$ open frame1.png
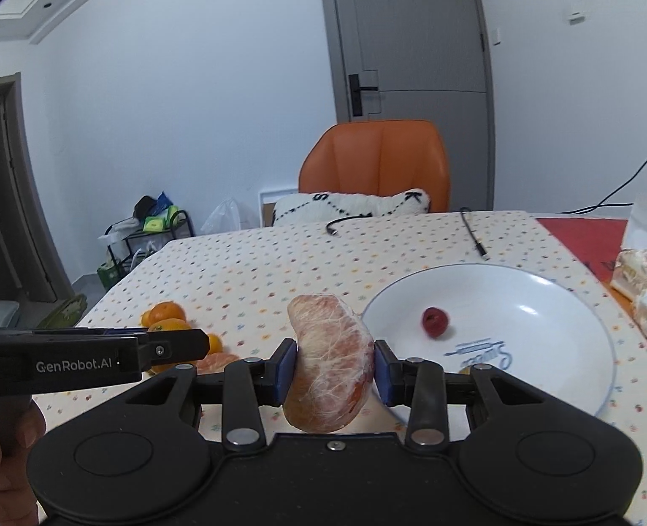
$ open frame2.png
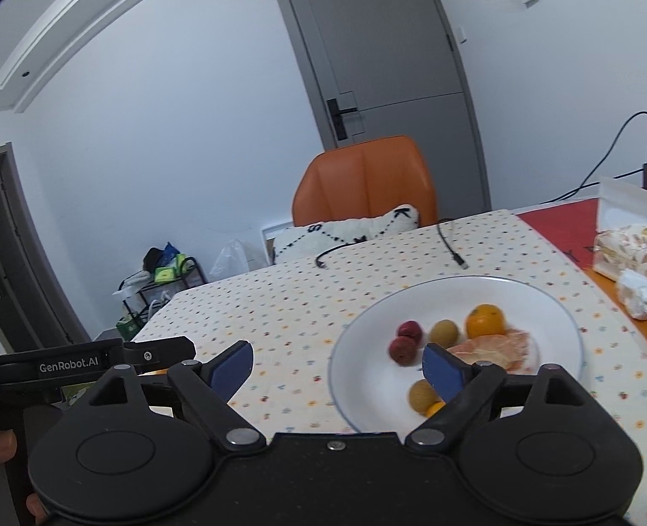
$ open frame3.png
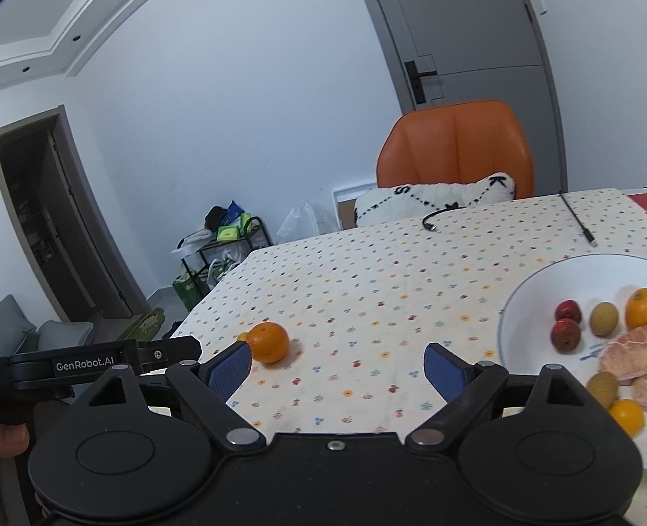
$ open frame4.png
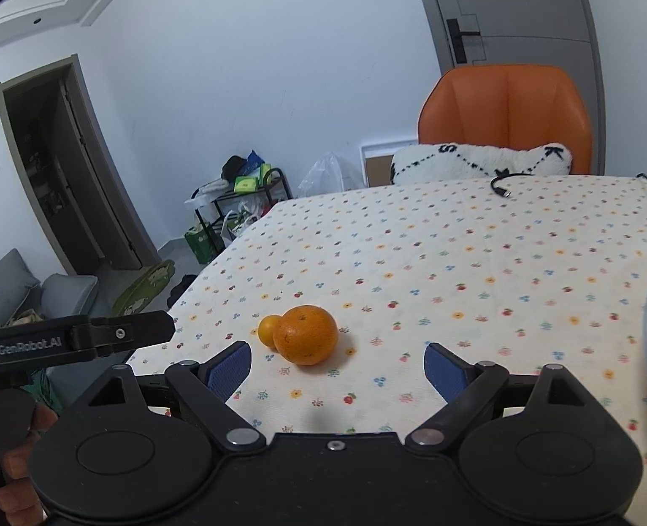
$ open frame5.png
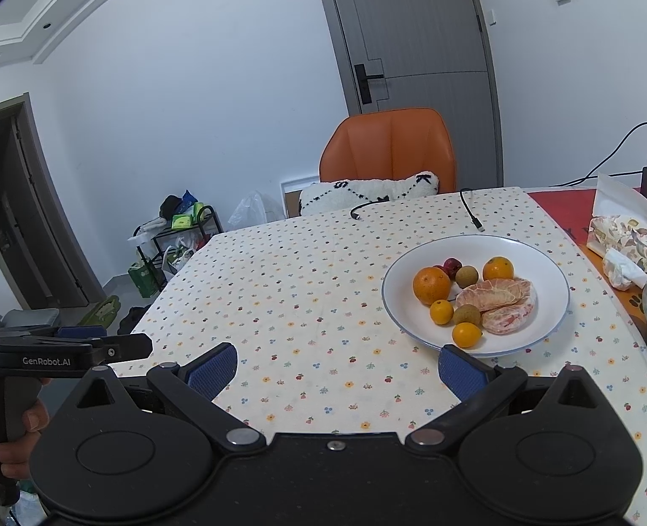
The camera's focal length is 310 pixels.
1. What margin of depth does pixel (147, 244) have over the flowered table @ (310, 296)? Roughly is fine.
Compared with the flowered table @ (310, 296), pixel (147, 244) is farther from the lens by 166 cm.
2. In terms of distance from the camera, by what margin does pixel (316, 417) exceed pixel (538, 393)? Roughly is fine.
Seen from the camera, pixel (316, 417) lies further off than pixel (538, 393) by about 19 cm.
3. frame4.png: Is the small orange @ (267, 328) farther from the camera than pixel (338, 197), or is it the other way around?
Seen from the camera, of the small orange @ (267, 328) and pixel (338, 197) the further one is pixel (338, 197).
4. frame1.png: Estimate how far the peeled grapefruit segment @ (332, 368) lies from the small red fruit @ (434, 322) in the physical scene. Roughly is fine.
The vector from the small red fruit @ (434, 322) to the peeled grapefruit segment @ (332, 368) has a length of 15 cm.
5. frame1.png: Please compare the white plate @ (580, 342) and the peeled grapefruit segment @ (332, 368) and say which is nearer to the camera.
From the camera's viewpoint, the closer of the white plate @ (580, 342) and the peeled grapefruit segment @ (332, 368) is the peeled grapefruit segment.
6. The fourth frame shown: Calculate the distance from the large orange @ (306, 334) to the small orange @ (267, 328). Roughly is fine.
The large orange @ (306, 334) and the small orange @ (267, 328) are 4 cm apart.
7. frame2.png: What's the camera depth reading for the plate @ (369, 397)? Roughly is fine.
The z-distance from the camera to the plate @ (369, 397) is 24 cm.
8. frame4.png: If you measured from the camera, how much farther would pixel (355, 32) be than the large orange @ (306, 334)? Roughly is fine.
Taking the large orange @ (306, 334) as the reference, pixel (355, 32) is farther away by 108 cm.
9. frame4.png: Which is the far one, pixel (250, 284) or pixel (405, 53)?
Of the two, pixel (250, 284) and pixel (405, 53), the farther is pixel (405, 53).
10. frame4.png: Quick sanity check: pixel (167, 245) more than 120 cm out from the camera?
Yes.
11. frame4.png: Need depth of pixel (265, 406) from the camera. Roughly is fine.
Seen from the camera, pixel (265, 406) lies at a depth of 19 cm.
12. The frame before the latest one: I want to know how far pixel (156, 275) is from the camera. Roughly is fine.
From the lens, pixel (156, 275) is about 230 cm away.
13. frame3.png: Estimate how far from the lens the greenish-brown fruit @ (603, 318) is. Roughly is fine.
The greenish-brown fruit @ (603, 318) has a depth from the camera of 17 cm.
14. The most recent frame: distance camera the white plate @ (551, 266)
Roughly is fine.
The white plate @ (551, 266) sits 29 cm from the camera.
